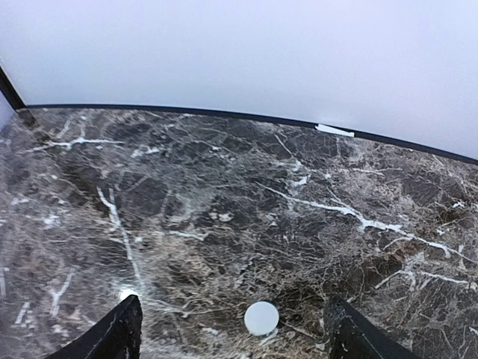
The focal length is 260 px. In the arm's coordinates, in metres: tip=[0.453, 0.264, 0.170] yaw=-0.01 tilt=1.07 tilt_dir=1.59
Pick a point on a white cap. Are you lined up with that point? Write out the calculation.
White cap: pixel (261, 318)
Where the gripper would land if lowered vertically: (240, 328)
Error right in the picture ≈ 0.021 m
Error up in the picture ≈ 0.009 m
Picture right, in the arm's axes = (cos(yaw), sin(yaw)) = (cos(-0.01), sin(-0.01)) = (1.000, -0.010)
Picture up, in the arm's axes = (-sin(yaw), cos(yaw)) = (0.010, 1.000)
Move = error right × picture right + error up × picture up = 0.021 × (1.000, -0.010) + 0.009 × (0.010, 1.000) = (0.021, 0.009) m
Goal = tip + move = (0.453, 0.264) + (0.021, 0.009) = (0.474, 0.273) m
Distance to move = √(0.021² + 0.009²) = 0.023 m
Lined up (within 0.02 m)? 0.023 ≥ 0.02, so no
